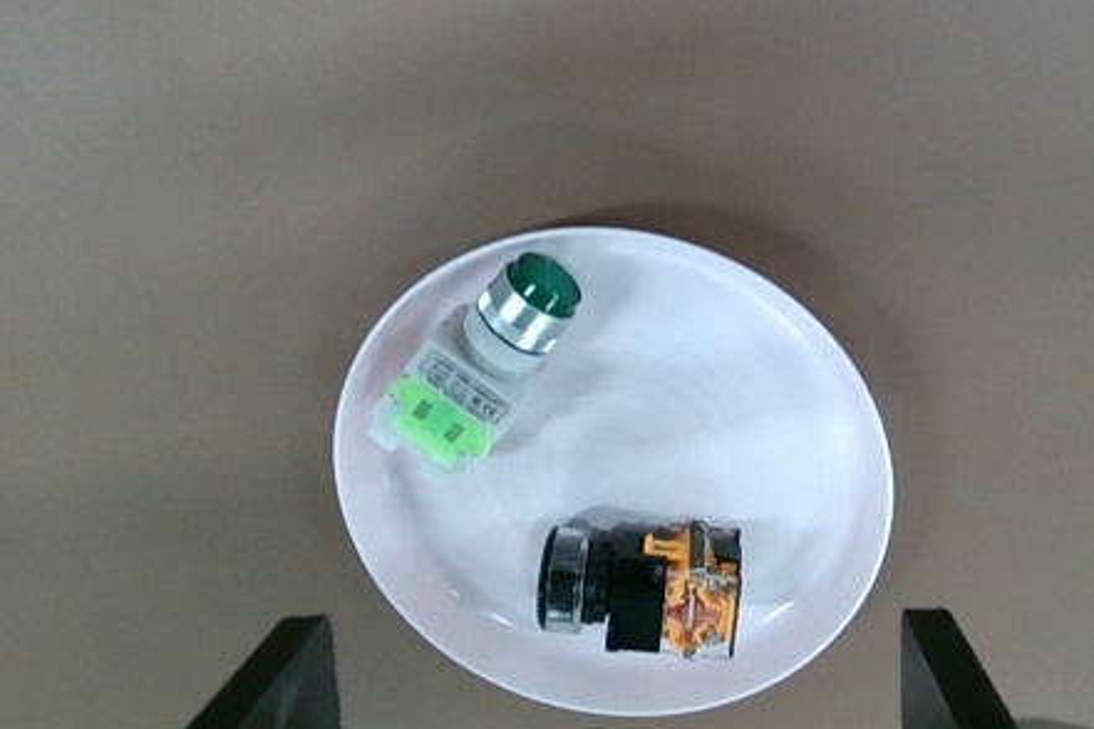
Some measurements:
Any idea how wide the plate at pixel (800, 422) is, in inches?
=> ~7.2 inches.
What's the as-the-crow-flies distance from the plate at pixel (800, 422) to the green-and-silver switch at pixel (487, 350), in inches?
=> ~4.1 inches.
